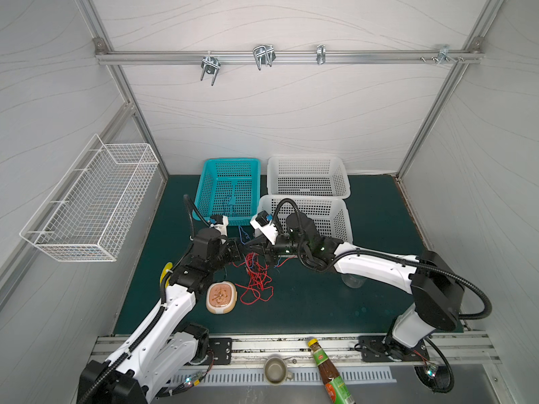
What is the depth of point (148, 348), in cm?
43.5
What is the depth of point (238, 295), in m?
0.85
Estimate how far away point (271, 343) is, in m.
0.78
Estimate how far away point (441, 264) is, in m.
0.48
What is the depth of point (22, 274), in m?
0.52
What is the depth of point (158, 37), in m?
0.79
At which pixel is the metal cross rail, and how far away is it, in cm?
(101, 57), 78.9 cm
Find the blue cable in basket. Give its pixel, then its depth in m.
(236, 201), 1.134 m
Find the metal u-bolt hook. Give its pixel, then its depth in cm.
(211, 64), 83.4 cm
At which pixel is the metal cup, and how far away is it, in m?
(276, 372), 0.712 m
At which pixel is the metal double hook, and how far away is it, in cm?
(264, 53), 77.5 cm
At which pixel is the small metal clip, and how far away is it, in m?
(321, 56), 0.802 m
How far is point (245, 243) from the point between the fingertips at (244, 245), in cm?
1.3
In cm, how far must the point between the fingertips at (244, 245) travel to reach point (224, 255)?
7.1
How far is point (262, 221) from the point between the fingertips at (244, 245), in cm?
13.2
